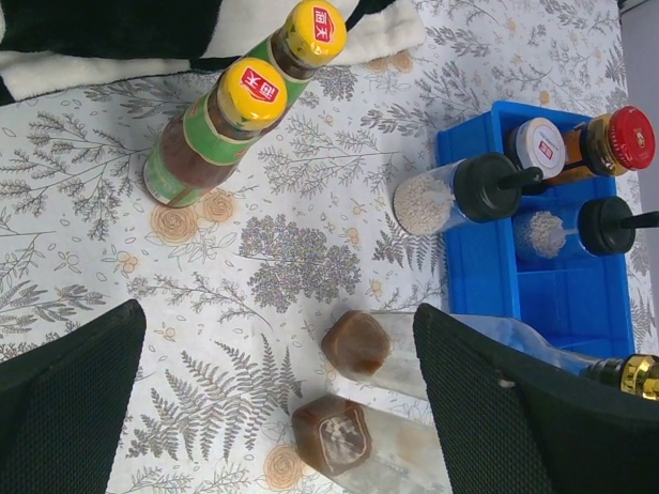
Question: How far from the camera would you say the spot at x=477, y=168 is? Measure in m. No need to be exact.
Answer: approximately 0.41 m

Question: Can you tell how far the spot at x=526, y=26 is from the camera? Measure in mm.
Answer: approximately 655 mm

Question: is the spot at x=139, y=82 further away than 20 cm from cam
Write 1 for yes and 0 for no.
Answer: 1

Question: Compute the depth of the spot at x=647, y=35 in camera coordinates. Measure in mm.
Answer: approximately 813 mm

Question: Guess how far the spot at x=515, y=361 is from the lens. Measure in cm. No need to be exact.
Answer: approximately 10 cm

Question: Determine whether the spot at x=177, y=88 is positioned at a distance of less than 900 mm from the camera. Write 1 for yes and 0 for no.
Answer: 1

